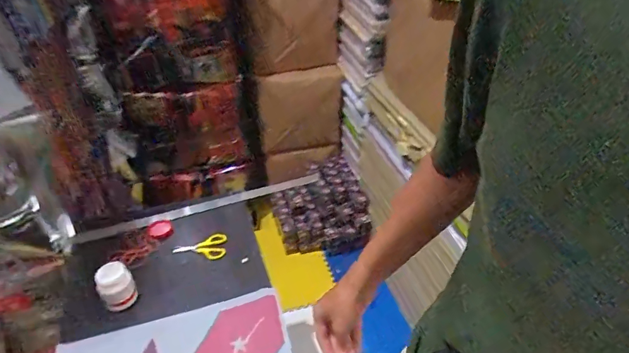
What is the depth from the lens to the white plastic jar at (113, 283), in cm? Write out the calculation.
Edges: (105, 264), (127, 308)
Physical size across the view ≈ 9.6 cm
Apparent size = √((127 − 105)² + (308 − 264)²) = 49 px
Focal length ≈ 410 px
Distance = focal length × physical size ÷ apparent size = 410 × 9.6 ÷ 49 = 80.3 cm
